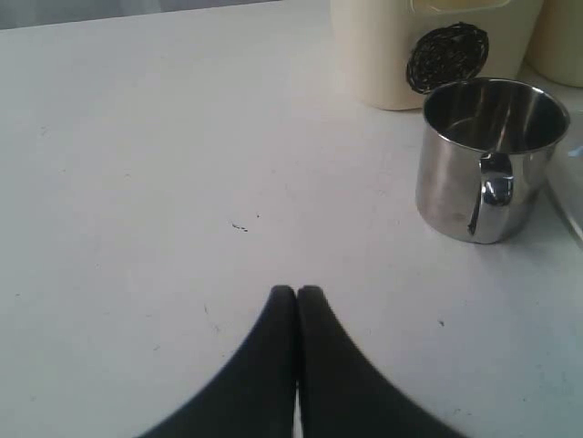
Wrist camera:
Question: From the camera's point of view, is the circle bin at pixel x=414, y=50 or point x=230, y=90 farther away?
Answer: point x=230, y=90

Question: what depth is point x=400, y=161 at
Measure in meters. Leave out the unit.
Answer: 0.377

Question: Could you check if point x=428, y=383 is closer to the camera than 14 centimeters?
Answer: No

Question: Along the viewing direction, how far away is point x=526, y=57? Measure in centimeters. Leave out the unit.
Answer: 45.3

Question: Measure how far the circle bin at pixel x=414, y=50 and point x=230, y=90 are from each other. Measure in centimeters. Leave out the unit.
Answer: 20.6

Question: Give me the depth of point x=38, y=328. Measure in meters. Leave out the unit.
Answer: 0.283

